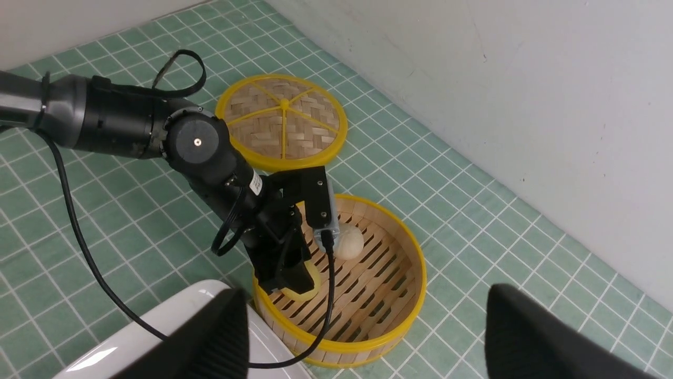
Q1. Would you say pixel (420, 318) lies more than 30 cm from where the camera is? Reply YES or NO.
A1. YES

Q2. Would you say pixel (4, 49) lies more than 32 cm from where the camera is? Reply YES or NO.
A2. YES

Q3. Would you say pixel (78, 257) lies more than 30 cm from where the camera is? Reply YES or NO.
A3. YES

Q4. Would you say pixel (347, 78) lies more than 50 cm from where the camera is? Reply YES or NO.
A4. YES

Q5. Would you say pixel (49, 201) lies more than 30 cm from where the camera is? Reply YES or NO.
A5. YES

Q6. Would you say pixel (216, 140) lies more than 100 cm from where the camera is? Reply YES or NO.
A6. NO

